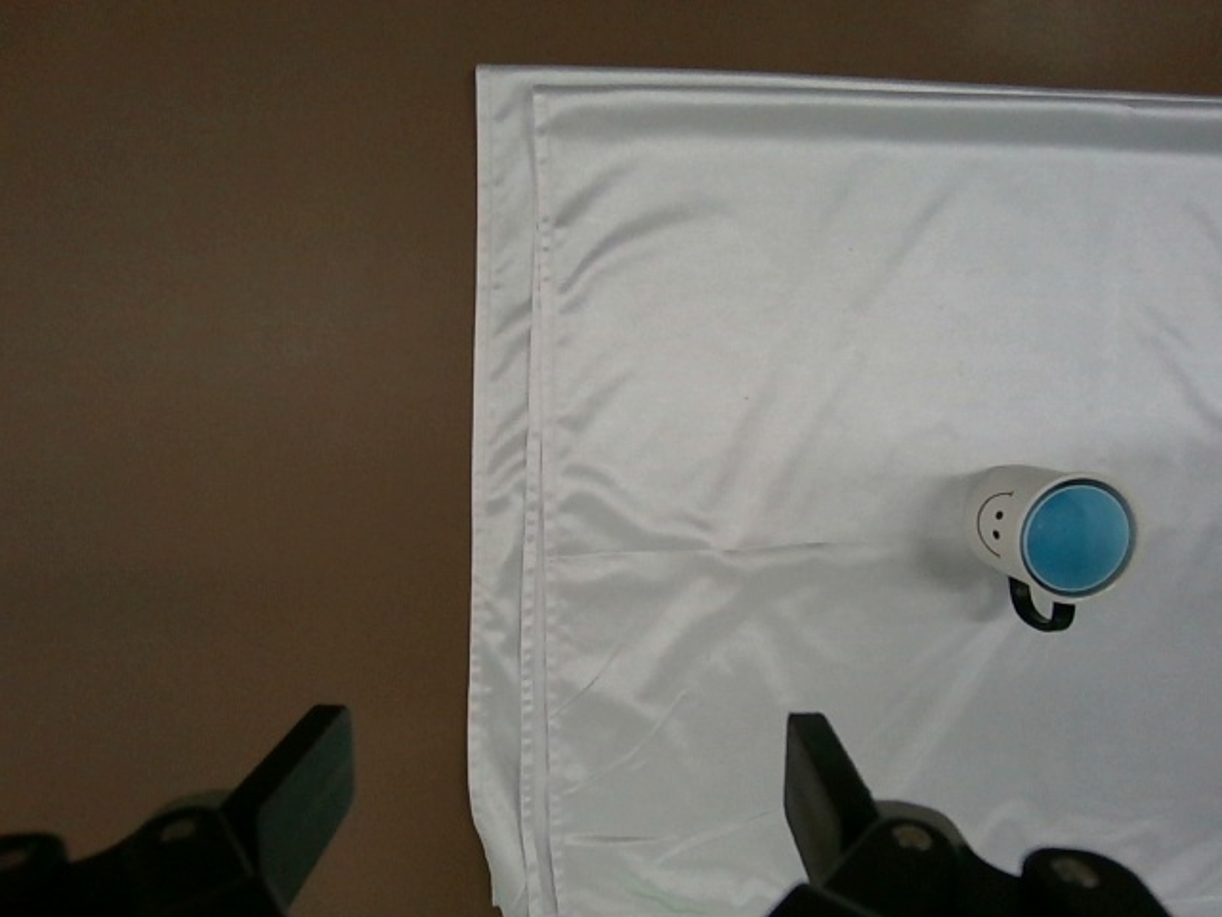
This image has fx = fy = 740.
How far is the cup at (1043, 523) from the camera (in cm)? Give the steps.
Actual size ≈ 11.9 cm
Edges: (993, 468), (1105, 591)
Size in the image = √((1105 − 993)² + (591 − 468)²) = 166 px
Depth = focal length × actual size ÷ size in the image = 740 × 11.9 ÷ 166 = 53.0 cm
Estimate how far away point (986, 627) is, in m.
0.62
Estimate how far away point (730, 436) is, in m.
0.59
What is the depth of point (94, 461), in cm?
57.1
